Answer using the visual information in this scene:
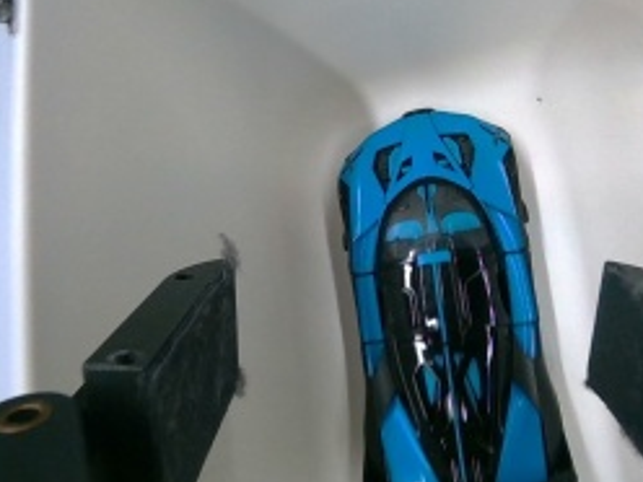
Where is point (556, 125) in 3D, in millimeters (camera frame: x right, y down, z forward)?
(97, -47, 226)

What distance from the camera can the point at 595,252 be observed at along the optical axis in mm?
213

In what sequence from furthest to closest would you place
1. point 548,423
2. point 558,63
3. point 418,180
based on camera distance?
1. point 558,63
2. point 418,180
3. point 548,423

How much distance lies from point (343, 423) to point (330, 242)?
0.074m

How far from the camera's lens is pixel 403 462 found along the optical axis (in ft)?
0.604

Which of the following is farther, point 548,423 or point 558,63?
point 558,63

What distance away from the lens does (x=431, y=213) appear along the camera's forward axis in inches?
7.85

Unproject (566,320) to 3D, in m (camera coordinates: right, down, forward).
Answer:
(0.095, 0.031, 0.211)

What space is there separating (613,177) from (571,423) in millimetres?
97

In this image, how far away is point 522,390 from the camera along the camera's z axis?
179mm

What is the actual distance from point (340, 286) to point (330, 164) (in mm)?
51

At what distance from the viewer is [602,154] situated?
21.8 centimetres

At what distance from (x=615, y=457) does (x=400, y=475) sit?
0.083 meters

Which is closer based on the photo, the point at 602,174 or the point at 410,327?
the point at 410,327

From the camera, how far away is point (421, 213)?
200 millimetres

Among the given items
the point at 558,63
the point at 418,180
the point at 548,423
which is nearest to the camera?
the point at 548,423

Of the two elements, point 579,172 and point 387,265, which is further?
point 579,172

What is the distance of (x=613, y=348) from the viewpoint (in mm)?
90

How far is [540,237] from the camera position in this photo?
0.220 meters

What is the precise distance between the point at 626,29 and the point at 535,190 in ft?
0.241

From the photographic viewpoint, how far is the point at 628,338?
86 mm

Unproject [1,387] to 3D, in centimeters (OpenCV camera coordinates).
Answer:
(-15.1, 7.0, 27.5)

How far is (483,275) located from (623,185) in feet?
0.249
